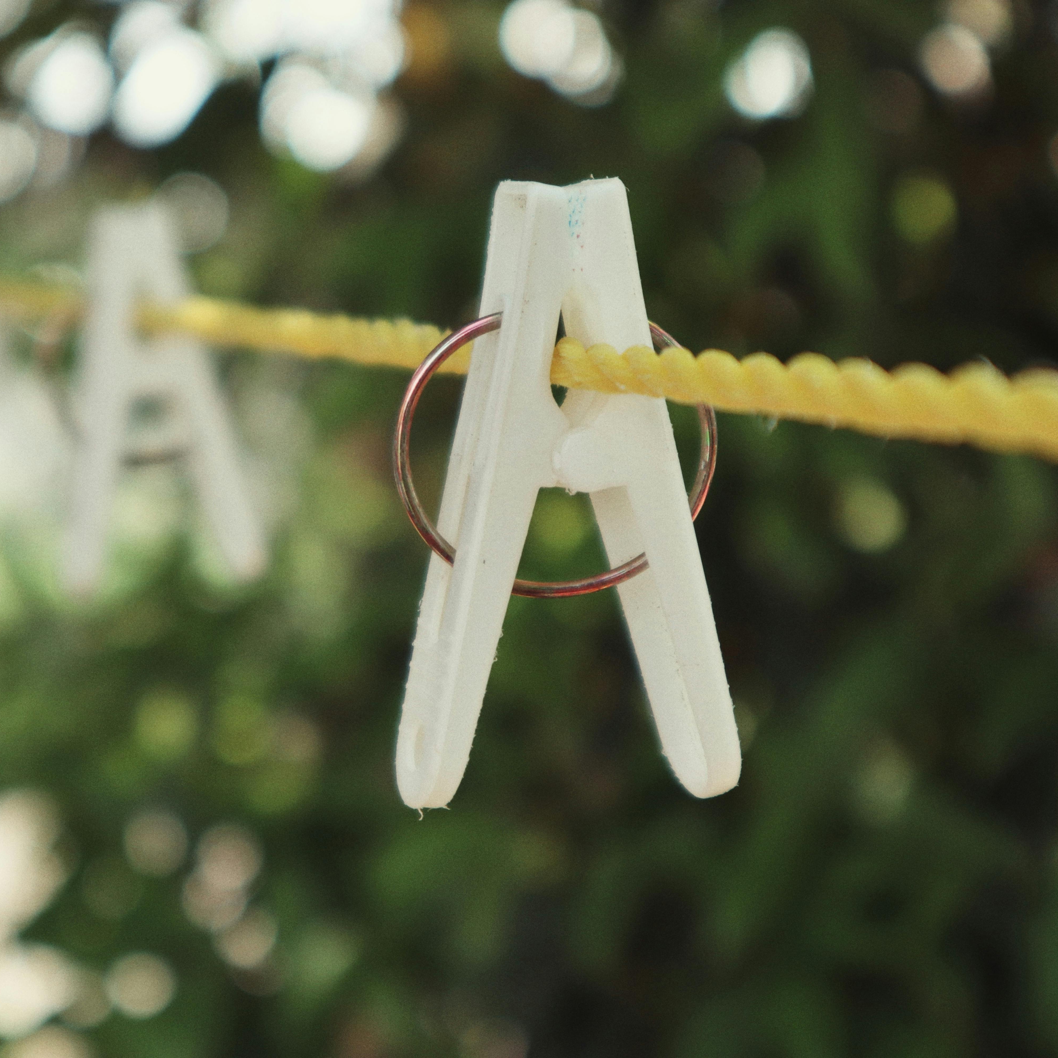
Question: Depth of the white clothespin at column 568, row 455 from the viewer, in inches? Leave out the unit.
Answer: 7.2

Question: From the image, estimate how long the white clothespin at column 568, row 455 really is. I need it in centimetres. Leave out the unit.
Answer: 7.3

